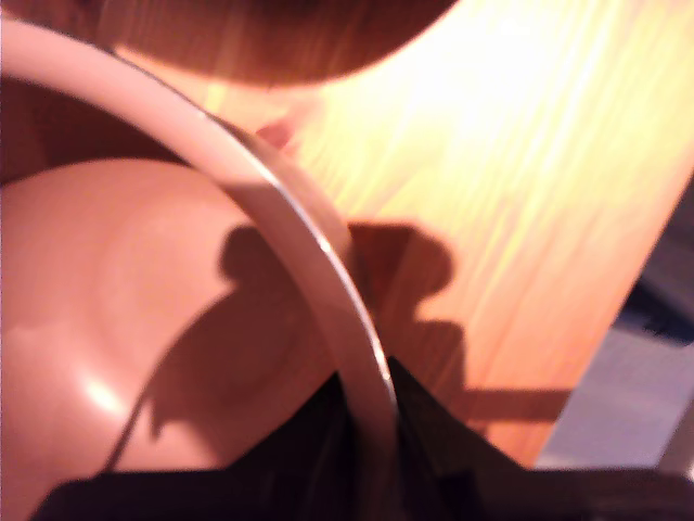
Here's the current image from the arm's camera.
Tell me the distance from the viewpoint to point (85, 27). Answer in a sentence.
The camera is separated from point (85, 27) by 170 millimeters.
